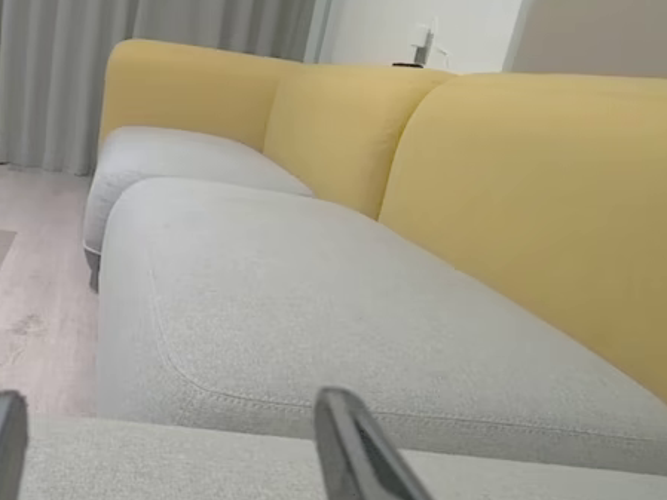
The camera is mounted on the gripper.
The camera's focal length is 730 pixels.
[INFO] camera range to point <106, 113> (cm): 298
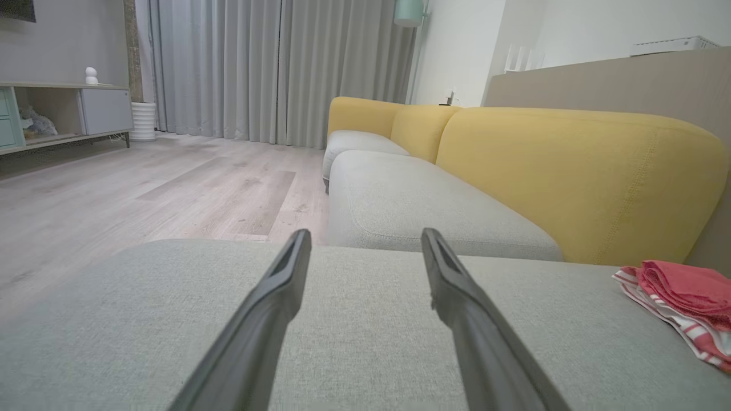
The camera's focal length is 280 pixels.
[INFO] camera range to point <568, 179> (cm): 75
